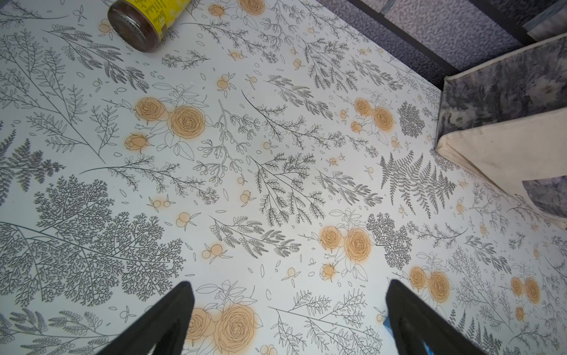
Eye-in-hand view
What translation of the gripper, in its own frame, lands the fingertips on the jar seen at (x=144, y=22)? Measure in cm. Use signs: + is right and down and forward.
-14.6, -12.8, 18.8
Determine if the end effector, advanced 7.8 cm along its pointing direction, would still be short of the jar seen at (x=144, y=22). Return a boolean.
True
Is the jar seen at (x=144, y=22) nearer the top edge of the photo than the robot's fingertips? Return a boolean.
True
